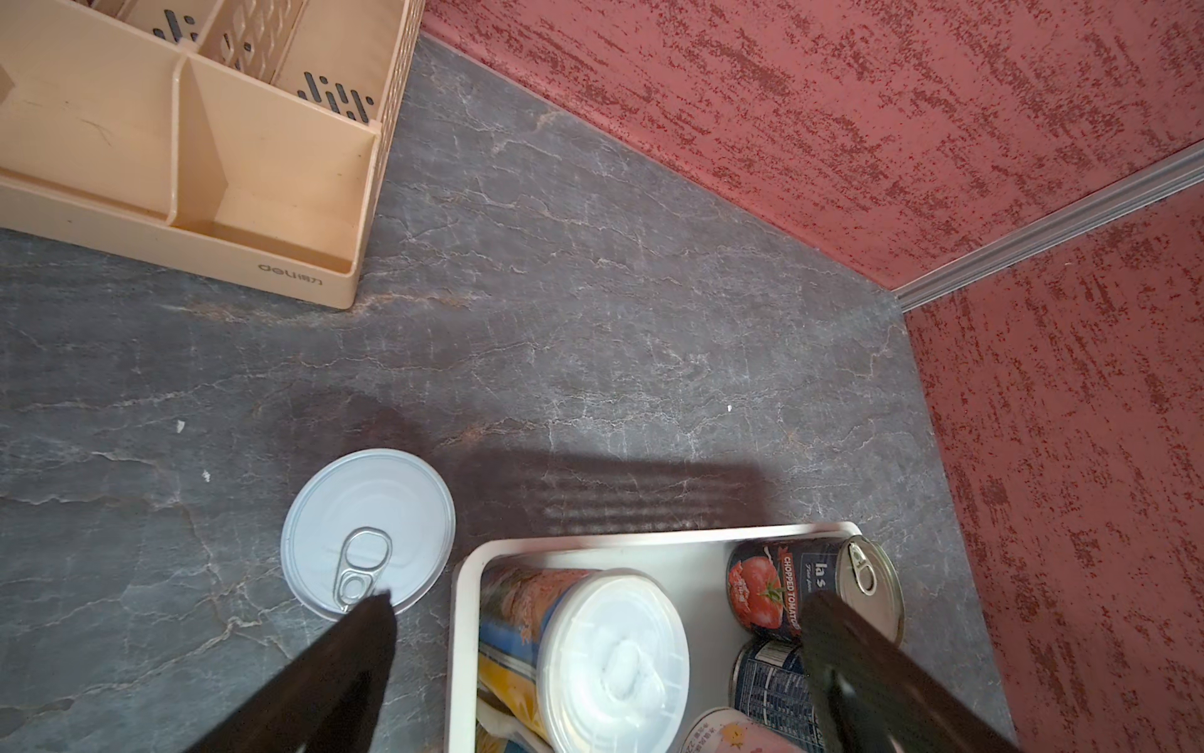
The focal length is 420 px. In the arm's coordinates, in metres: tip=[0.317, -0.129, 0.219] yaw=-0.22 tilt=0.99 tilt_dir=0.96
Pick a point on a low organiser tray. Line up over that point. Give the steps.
Low organiser tray: pixel (198, 123)
Where the gripper would land: (458, 591)
Gap right in the picture ≈ -0.155 m
Gap up in the picture ≈ 0.205 m
Picture right, in the arm's axes = (cos(yaw), sin(yaw)) = (cos(-0.22), sin(-0.22)) = (0.976, -0.218)
Picture up, in the arm's axes = (-sin(yaw), cos(yaw)) = (0.218, 0.976)
Move = gap right × picture right + gap up × picture up = -0.155 × (0.976, -0.218) + 0.205 × (0.218, 0.976) = (-0.107, 0.234) m
Goal = tip + move = (0.317, -0.129) + (-0.107, 0.234) = (0.210, 0.105) m
Distance to move = √((-0.107)² + 0.234²) = 0.257 m
Lined up already (within 0.02 m)? 0.257 ≥ 0.02, so no
